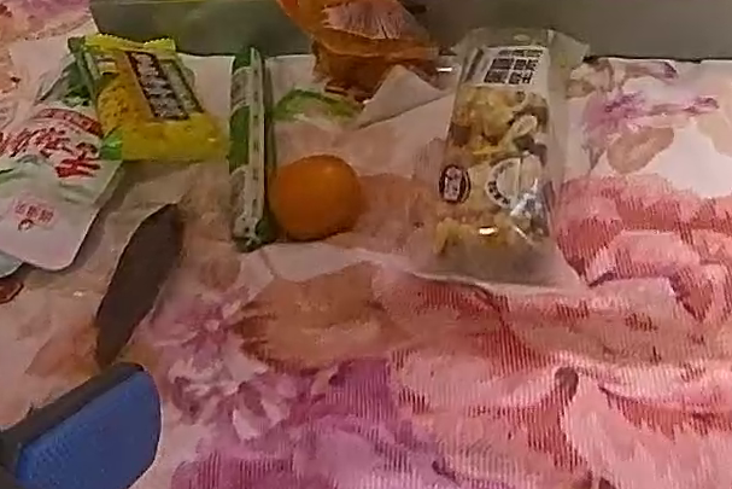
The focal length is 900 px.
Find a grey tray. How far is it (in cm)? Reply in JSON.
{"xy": [441, 25], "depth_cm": 40.0}
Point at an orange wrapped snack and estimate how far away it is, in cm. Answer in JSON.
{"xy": [363, 35], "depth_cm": 36.2}
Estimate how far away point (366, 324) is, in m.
0.288
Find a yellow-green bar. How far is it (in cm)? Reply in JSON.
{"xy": [152, 98], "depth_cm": 38.8}
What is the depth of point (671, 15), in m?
0.370
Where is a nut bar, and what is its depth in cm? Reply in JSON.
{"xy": [496, 174], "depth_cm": 29.8}
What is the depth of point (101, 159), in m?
0.370
